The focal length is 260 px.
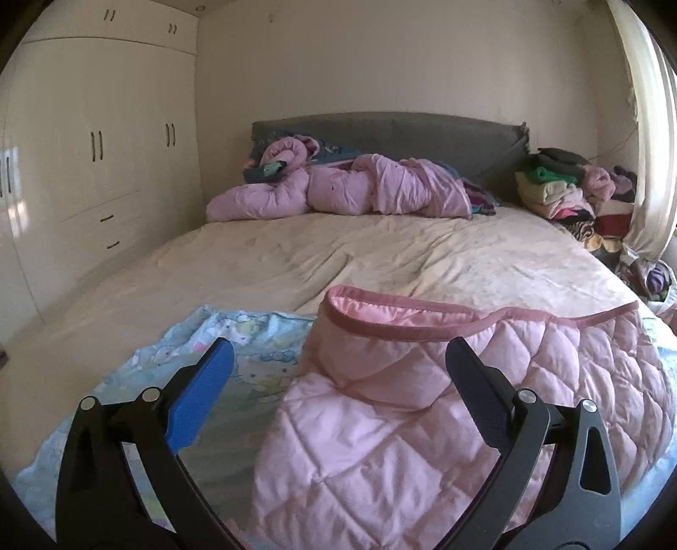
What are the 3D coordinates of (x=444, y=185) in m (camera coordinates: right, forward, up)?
(0.468, 1.051, 0.368)

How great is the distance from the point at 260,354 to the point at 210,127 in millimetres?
2461

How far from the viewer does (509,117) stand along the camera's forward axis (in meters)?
1.48

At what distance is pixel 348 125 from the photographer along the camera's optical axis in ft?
5.49

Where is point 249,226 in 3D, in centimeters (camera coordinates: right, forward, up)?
(-41.4, 115.2, 19.6)

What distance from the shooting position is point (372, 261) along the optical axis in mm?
722

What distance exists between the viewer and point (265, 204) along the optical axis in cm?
120.7

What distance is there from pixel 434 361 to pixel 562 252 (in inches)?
38.61

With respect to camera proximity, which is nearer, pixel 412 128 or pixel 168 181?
pixel 412 128

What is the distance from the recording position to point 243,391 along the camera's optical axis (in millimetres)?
324

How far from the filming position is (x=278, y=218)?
1.24 metres

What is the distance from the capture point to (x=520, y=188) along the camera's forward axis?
56.38 inches

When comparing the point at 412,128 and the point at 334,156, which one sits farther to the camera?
the point at 412,128

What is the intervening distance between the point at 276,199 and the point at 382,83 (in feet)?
4.34

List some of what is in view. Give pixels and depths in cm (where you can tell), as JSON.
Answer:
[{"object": "grey headboard", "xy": [401, 130], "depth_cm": 160.2}, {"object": "pink duvet", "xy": [360, 191], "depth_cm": 116.5}, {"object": "pink quilted jacket", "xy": [422, 424]}, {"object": "cream bed", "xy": [381, 253], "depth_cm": 77.1}, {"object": "light blue cartoon-print sheet", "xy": [246, 359], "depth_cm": 37.3}]

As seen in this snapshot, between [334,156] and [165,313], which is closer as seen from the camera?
[165,313]

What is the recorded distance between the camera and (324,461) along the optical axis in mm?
153

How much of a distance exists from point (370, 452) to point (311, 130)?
196.6cm
